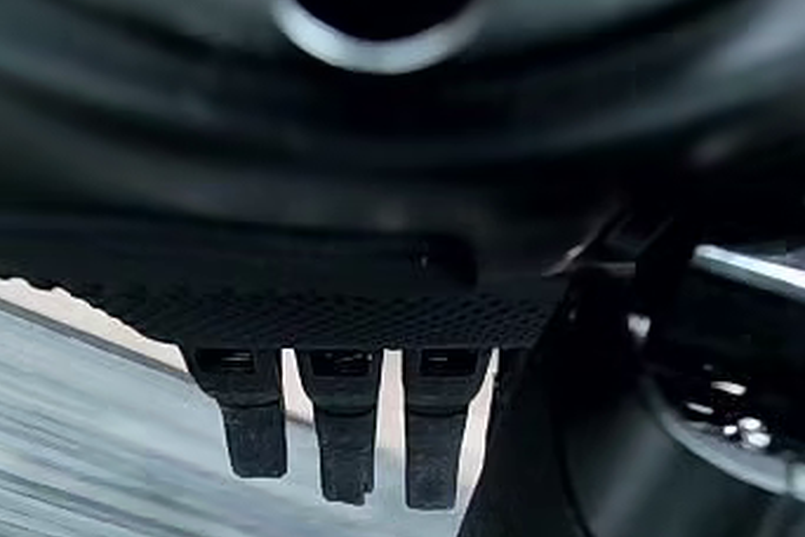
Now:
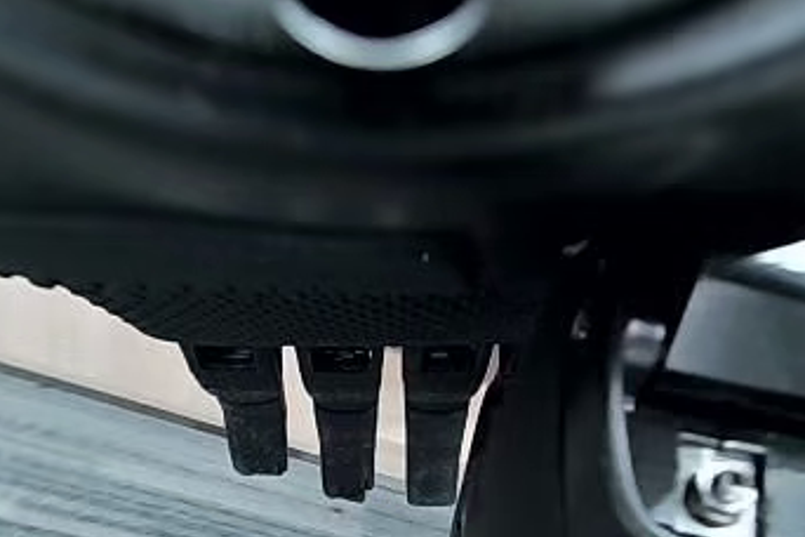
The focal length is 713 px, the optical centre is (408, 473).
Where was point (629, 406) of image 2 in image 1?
moved
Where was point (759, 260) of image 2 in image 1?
moved
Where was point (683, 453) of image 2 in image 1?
moved
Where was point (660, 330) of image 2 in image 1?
moved
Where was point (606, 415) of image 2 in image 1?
moved
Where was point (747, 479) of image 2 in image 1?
moved
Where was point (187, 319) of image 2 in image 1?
on the gripper
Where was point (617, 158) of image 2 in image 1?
on the gripper
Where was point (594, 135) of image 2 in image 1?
on the gripper
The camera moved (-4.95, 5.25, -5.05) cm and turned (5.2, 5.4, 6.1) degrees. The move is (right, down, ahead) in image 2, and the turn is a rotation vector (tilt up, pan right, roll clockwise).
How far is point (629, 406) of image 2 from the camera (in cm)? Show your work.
Match in image 1: it moved, so can't triangulate
Depth by eye ≈ 6.2 cm
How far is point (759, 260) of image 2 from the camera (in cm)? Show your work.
Match in image 1: it moved, so can't triangulate
Depth by eye ≈ 5.9 cm
